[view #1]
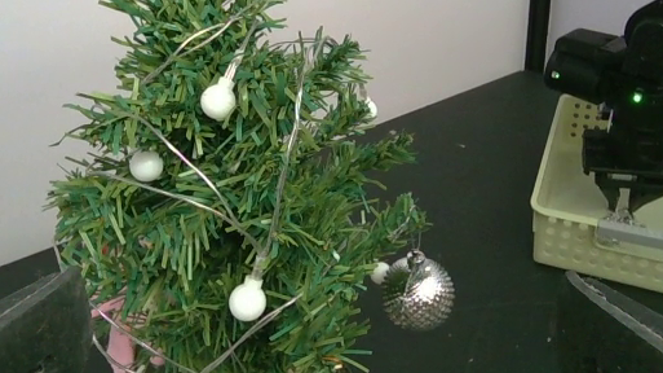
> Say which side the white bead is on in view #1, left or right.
left
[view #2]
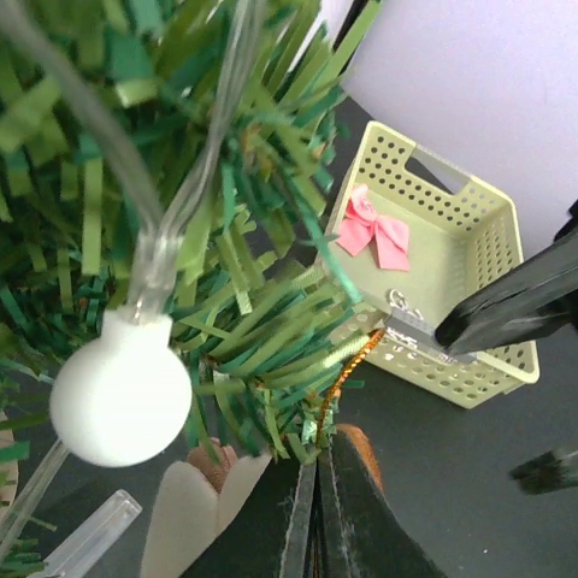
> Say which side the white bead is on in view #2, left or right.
left
